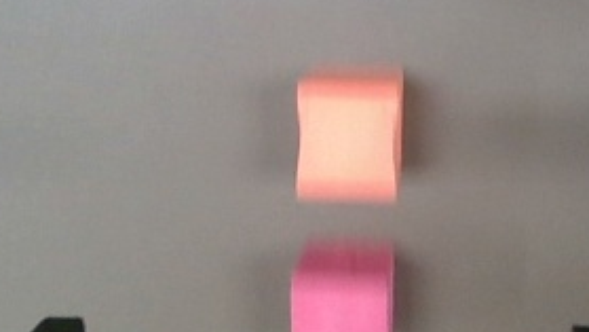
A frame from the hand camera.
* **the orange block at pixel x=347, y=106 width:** 64 millimeters
